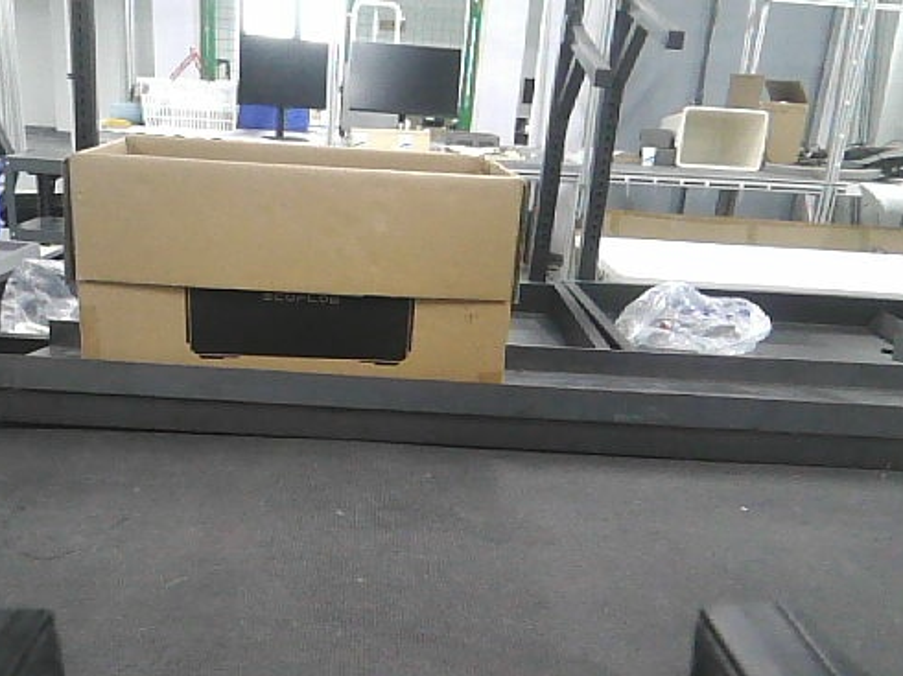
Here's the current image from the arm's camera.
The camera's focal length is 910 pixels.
Is the width of the cardboard box at pixel 290,249 too great for fingers that open to 30 centimetres?
yes
camera-relative depth of the cardboard box at pixel 290,249 versus the crumpled plastic bag at pixel 695,319: farther or closer?
closer
Which way along the image's horizontal axis does the crumpled plastic bag at pixel 695,319 need to go to meet the cardboard box at pixel 290,249? Reply with left or right.
left
